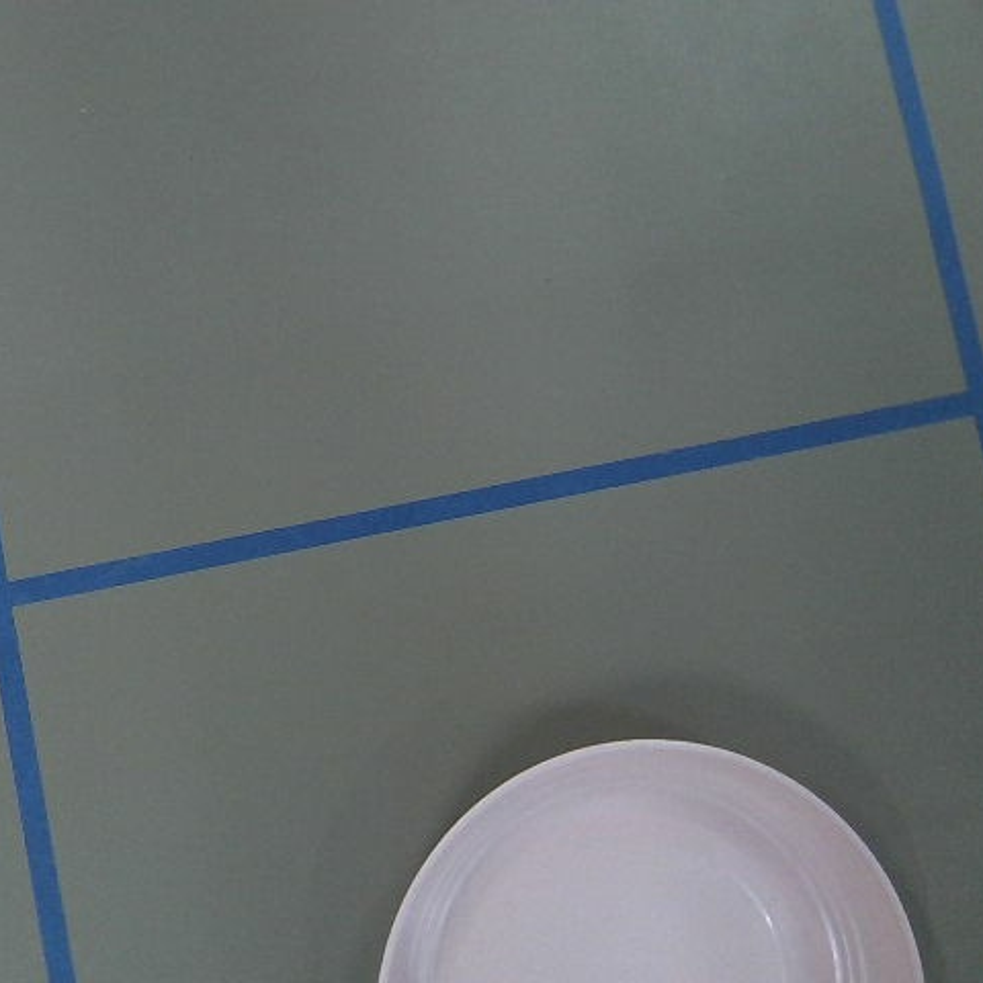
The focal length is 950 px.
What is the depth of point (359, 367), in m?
0.385
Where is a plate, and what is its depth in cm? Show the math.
Location: (631, 861)
Edges: (426, 862), (875, 862)
Apparent size = 875 - 426 = 449 px
True size ≈ 16.5 cm
Distance = focal length × true size / apparent size = 950 × 16.5 / 449 = 34.9 cm
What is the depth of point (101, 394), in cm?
38.3
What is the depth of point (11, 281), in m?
0.385
